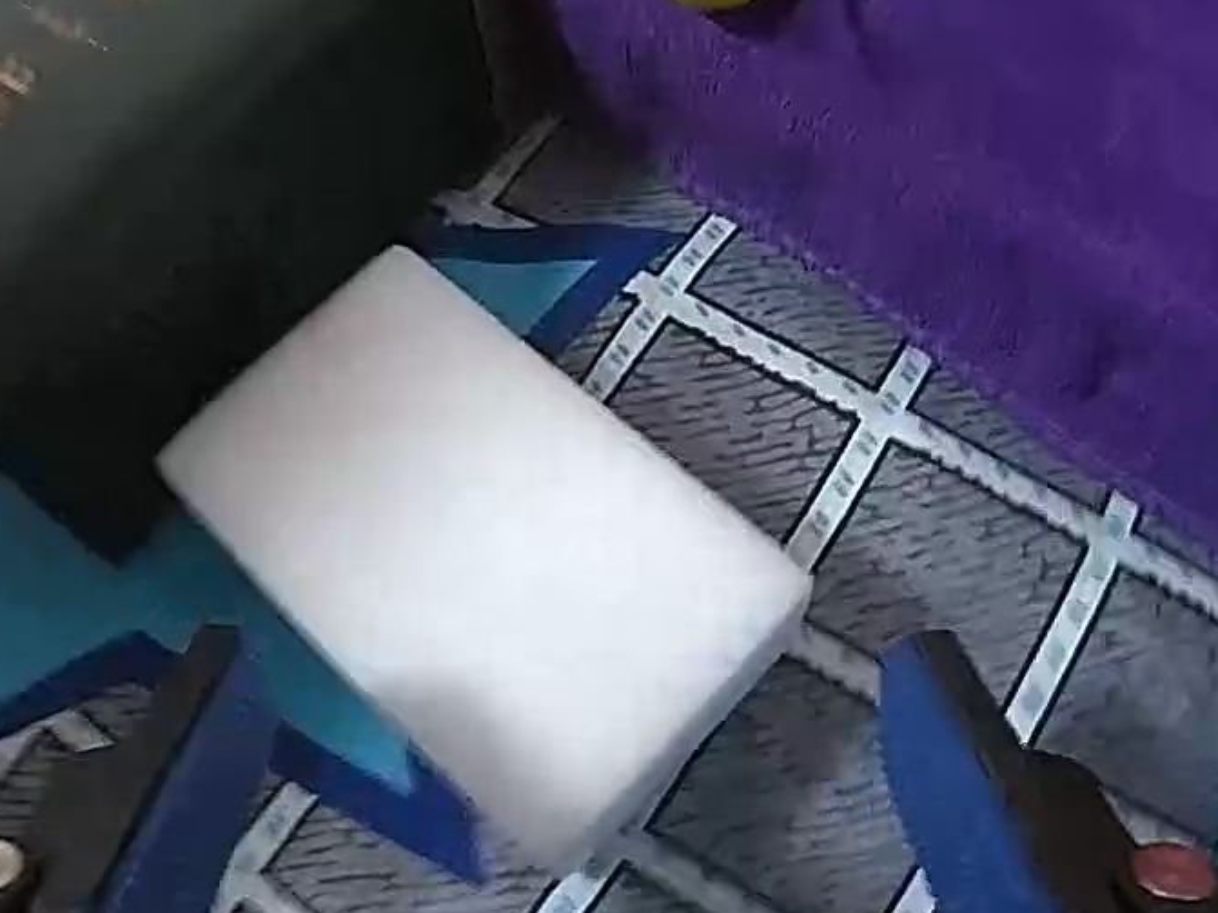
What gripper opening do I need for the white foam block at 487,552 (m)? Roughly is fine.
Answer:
0.05 m
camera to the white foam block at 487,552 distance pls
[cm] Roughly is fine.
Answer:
14 cm
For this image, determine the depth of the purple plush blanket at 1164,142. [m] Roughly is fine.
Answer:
0.20 m
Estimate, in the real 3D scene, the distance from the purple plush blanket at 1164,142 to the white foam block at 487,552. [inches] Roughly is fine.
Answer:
6 in
